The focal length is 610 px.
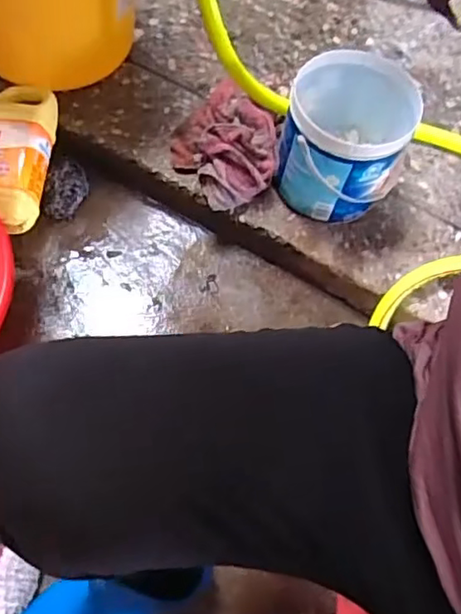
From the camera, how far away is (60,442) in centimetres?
37.3

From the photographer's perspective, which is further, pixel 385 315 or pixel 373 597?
pixel 385 315

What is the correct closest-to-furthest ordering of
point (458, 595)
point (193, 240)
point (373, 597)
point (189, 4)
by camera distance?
point (458, 595), point (373, 597), point (193, 240), point (189, 4)

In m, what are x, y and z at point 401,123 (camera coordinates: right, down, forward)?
(0.252, -0.271, 0.925)

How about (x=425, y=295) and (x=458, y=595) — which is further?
(x=425, y=295)

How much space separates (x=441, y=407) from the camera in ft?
1.218

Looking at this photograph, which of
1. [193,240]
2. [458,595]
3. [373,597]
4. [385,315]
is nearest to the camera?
[458,595]

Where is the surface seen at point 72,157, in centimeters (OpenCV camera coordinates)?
(-23.8, -22.6, 91.0)

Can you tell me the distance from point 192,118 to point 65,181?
0.215 meters

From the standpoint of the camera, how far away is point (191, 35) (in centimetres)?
103.5

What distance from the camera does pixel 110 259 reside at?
0.886 m

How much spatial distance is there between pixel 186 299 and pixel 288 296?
151mm

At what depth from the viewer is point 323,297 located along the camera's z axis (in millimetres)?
902

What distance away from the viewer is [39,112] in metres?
0.869

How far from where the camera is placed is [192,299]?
86.9 centimetres

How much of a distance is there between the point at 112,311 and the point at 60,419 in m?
0.484

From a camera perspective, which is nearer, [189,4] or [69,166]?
[69,166]

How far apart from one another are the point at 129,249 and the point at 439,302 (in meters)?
0.447

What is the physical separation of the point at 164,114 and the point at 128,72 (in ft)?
0.325

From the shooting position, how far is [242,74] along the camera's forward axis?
85.5 centimetres

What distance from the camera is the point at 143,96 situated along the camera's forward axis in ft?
3.167

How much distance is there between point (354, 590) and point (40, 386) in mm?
272

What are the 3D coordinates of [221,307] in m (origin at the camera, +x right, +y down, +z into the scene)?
(-0.013, 0.000, 0.866)
